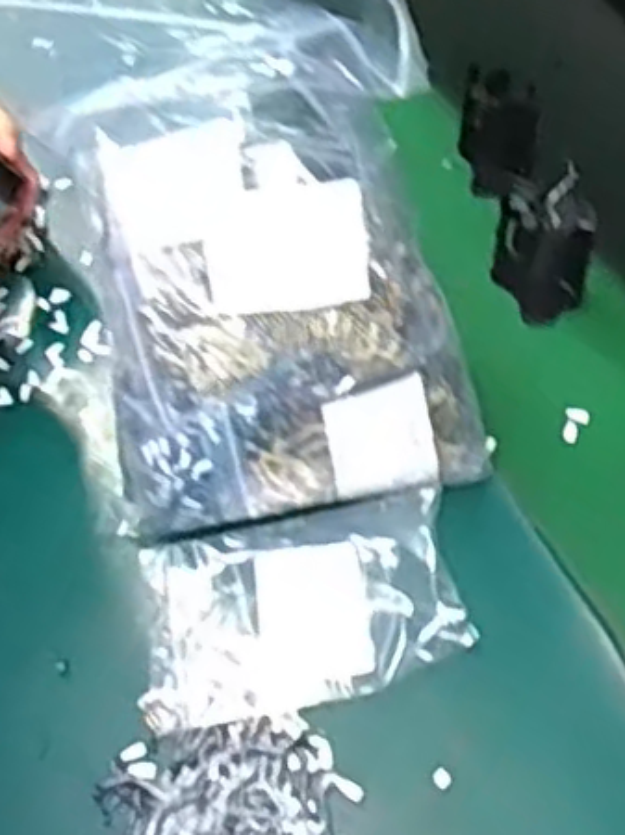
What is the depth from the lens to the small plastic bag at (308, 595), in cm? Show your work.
Edges: (140, 705), (478, 632)
True span parallel to the image plane ~ 16.1 cm
Span in pixels = sqrt((478 - 140)**2 + (705 - 632)**2) = 346 px
Focal length ~ 1100 px
Depth = focal length * true span / span in pixels = 1100 * 16.1 / 346 = 51.2 cm
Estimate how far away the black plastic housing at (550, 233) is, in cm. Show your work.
Edges: (568, 162), (545, 325)
True span parallel to the image plane ~ 9.3 cm
Span in pixels = sqrt((568 - 545)**2 + (325 - 162)**2) = 165 px
Depth = focal length * true span / span in pixels = 1100 * 9.3 / 165 = 62.0 cm
